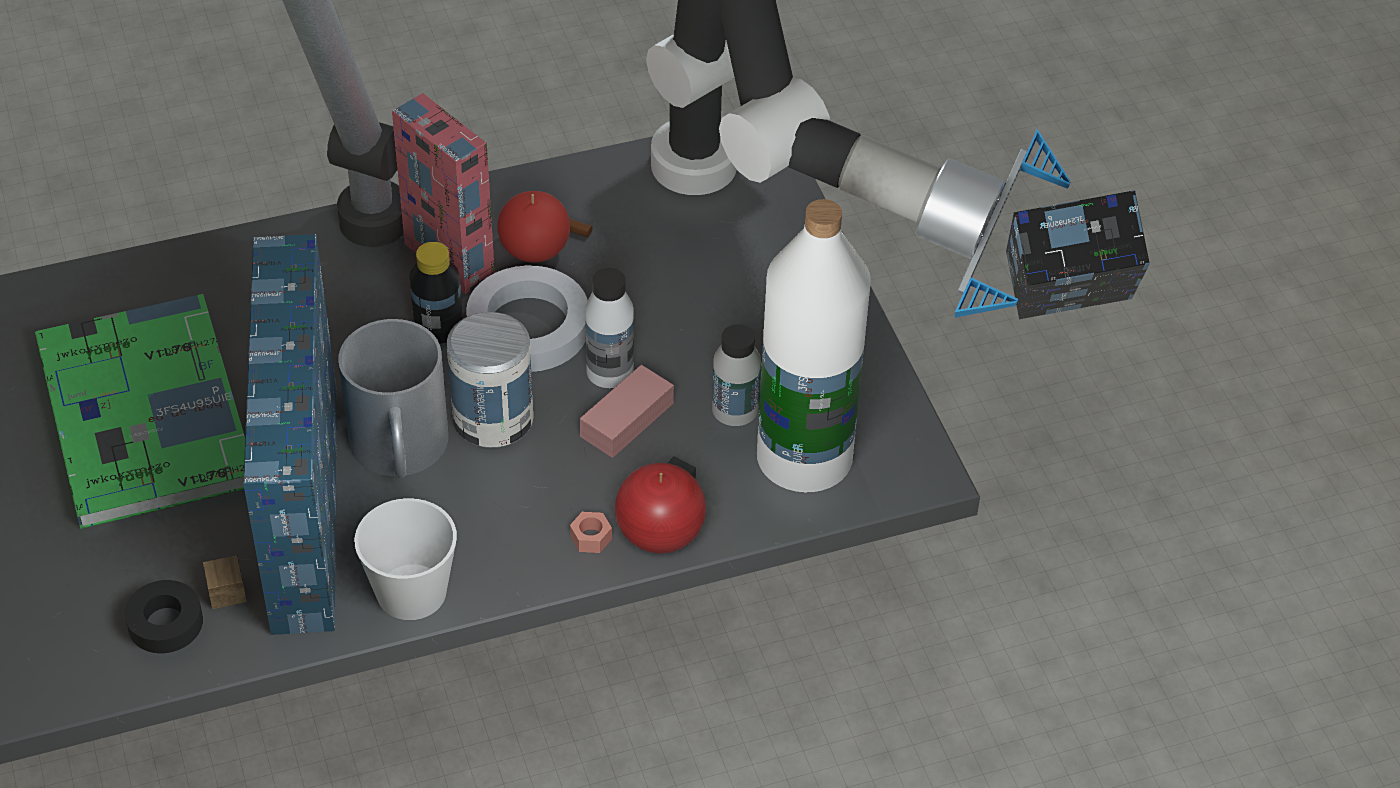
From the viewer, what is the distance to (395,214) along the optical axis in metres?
2.456

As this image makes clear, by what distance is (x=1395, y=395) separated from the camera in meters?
3.285

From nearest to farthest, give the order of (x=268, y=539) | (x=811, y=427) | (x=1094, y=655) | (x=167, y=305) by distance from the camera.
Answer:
(x=268, y=539) < (x=811, y=427) < (x=167, y=305) < (x=1094, y=655)

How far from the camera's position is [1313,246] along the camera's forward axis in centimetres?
346.2

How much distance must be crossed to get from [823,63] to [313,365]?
1.736m

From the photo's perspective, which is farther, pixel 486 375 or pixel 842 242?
pixel 486 375

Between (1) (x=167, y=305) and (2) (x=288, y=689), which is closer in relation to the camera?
(2) (x=288, y=689)

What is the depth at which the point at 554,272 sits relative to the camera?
2422 mm

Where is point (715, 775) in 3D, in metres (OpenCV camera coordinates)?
(0.018, 0.435, 2.881)

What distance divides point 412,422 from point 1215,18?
1.942 metres

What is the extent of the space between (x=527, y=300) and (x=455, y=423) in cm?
17.9

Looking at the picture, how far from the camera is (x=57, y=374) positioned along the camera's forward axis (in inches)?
91.80

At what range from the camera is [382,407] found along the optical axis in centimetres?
221.2

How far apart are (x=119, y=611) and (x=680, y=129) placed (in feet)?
2.386

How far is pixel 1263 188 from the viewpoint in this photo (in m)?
3.536

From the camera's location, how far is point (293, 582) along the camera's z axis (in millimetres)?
2111

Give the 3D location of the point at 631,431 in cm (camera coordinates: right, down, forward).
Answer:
(-6.2, 3.4, 230.5)
